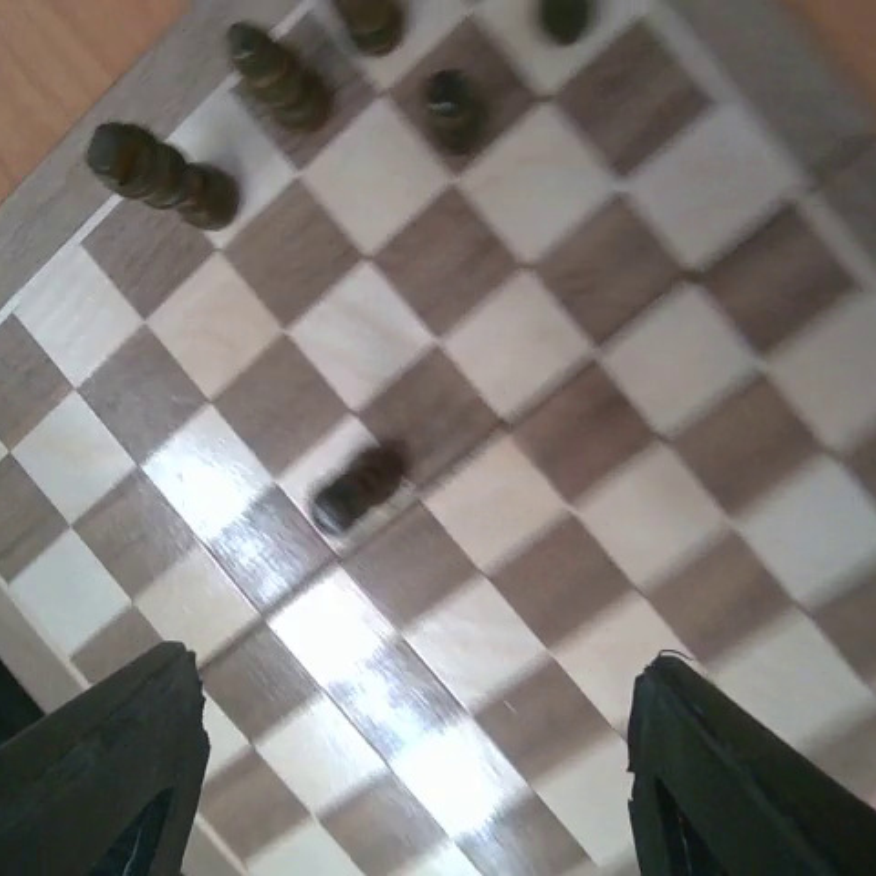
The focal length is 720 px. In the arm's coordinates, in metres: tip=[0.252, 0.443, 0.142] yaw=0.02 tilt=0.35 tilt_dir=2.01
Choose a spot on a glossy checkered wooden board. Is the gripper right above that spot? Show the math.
Glossy checkered wooden board: at (690, 438)
Going straight down, the gripper lands at: (483, 510)
Error right in the picture ≈ 0.053 m
Error up in the picture ≈ 0.021 m
Picture right, in the arm's axes = (cos(yaw), sin(yaw)) = (cos(0.02), sin(0.02)) = (1.000, 0.020)
Picture up, in the arm's axes = (-sin(yaw), cos(yaw)) = (-0.020, 1.000)
Move = error right × picture right + error up × picture up = 0.053 × (1.000, 0.020) + 0.021 × (-0.020, 1.000) = (0.053, 0.022) m
Target = tip + move = (0.252, 0.443) + (0.053, 0.022) = (0.305, 0.465) m
Length of the move = √(0.053² + 0.022²) = 0.057 m
Lined up (within 0.02 m)? 0.057 ≥ 0.02, so no
